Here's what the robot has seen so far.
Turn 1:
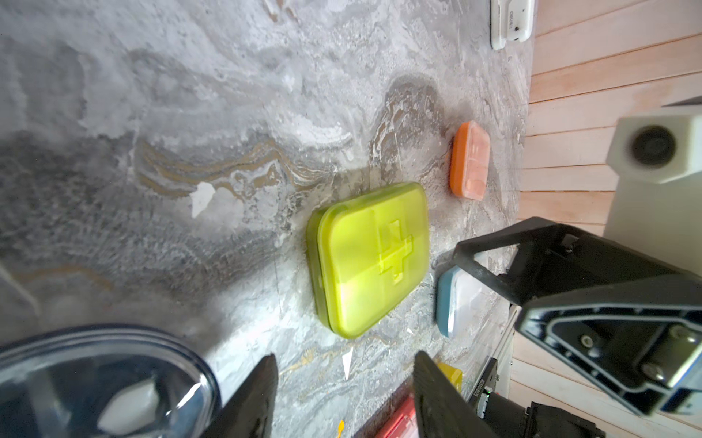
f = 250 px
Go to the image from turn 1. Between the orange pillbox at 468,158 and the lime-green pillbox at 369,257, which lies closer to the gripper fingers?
The hand is nearer to either the orange pillbox at 468,158 or the lime-green pillbox at 369,257, and that one is the lime-green pillbox.

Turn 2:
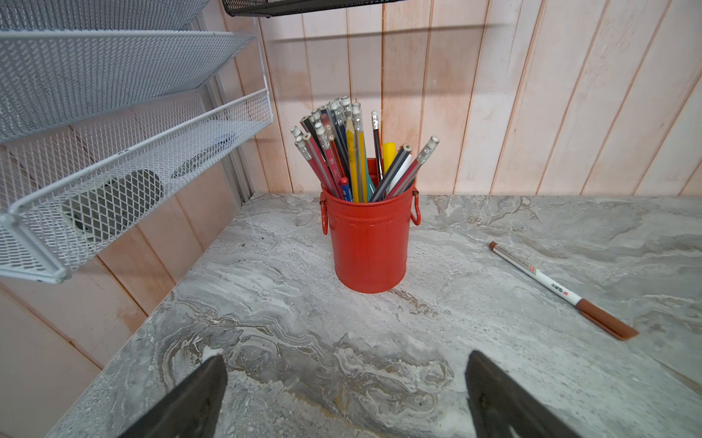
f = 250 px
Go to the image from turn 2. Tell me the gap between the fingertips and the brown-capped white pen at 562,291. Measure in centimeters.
The separation between the fingertips and the brown-capped white pen at 562,291 measures 27.3 centimeters.

